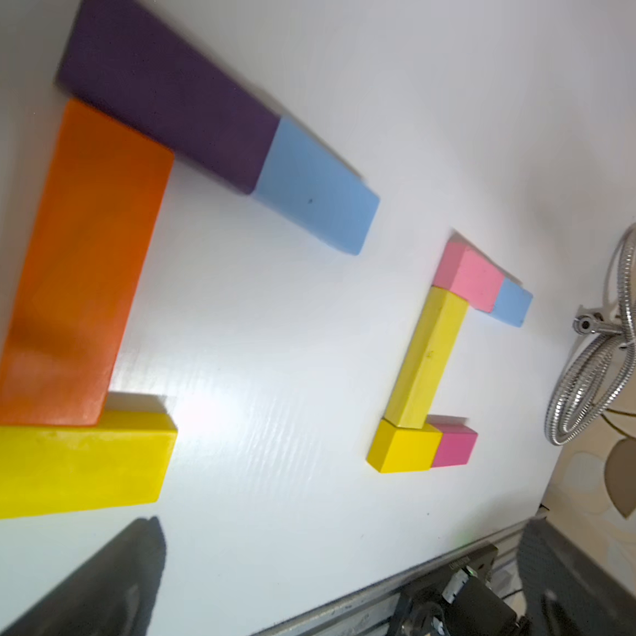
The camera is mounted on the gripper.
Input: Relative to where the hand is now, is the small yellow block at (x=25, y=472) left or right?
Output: left
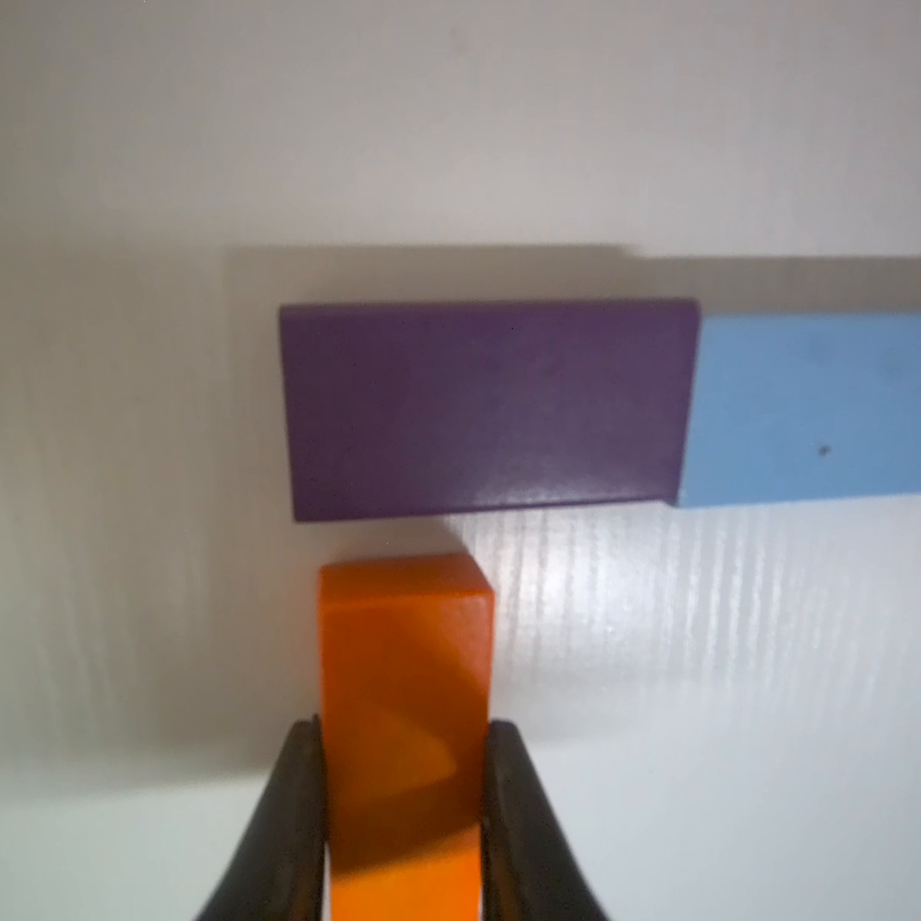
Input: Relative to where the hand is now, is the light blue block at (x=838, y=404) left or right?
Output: right
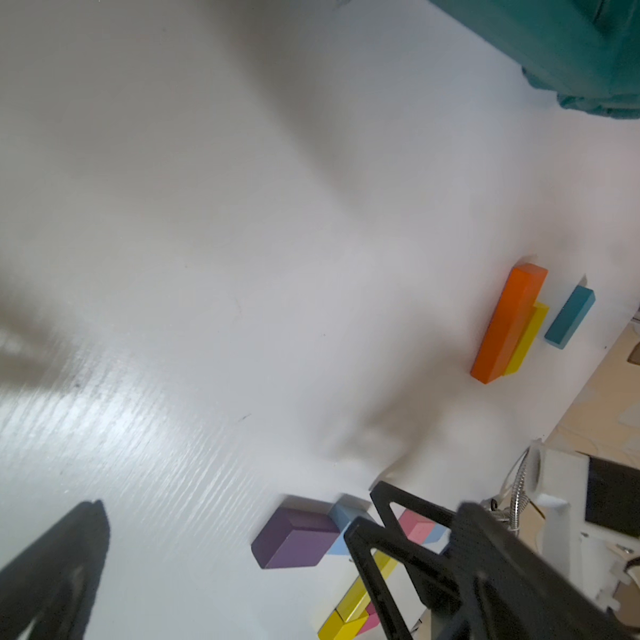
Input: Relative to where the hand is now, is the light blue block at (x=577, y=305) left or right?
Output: right
